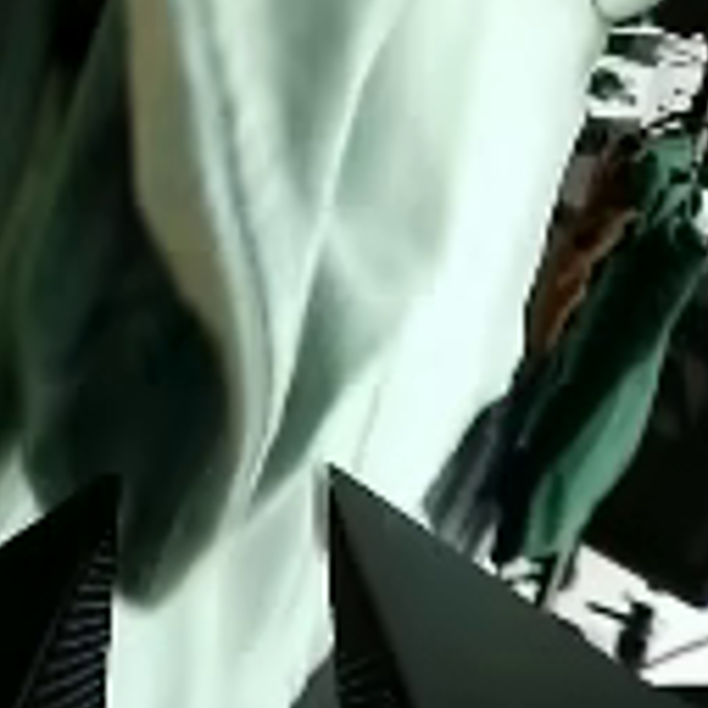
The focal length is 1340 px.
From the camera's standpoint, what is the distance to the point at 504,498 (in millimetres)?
1035

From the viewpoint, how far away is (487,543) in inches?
39.74

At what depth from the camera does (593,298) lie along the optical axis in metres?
0.949

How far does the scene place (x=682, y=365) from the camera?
1869 millimetres

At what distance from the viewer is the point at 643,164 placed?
37.75 inches

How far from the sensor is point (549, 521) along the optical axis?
3.440ft

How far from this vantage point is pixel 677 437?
1.870 metres

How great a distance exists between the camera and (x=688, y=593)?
1.879 m
